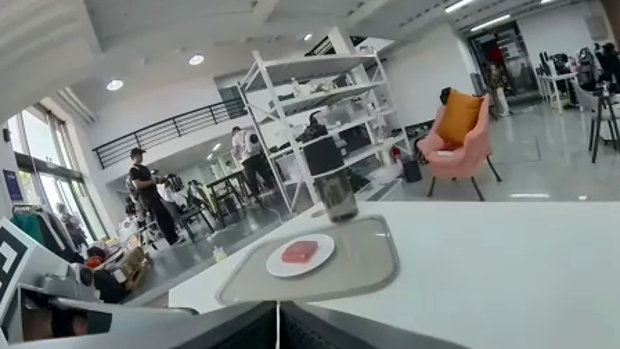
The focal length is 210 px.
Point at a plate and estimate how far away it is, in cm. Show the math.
Location: (277, 267)
Edge pixels: (266, 269), (334, 241)
Span in the image = sqrt((334 - 266)^2 + (269 - 241)^2) = 74 px
Real span ≈ 16.0 cm
Depth = focal length * real span / span in the image = 210 * 16.0 / 74 = 45.4 cm
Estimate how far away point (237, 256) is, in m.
0.606
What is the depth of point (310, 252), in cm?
42.0
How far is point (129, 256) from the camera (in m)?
2.408
